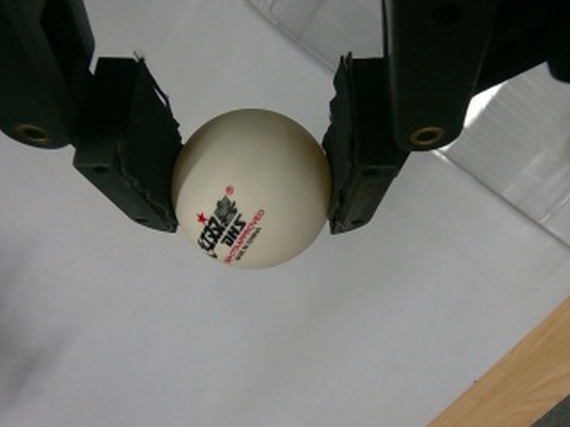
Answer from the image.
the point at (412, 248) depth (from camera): 29 centimeters
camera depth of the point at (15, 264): 32 centimeters
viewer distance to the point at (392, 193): 28 centimeters
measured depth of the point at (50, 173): 30 centimeters
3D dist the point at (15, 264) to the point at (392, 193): 31 centimeters
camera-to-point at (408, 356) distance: 32 centimeters
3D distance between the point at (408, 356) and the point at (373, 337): 4 centimeters
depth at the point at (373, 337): 32 centimeters
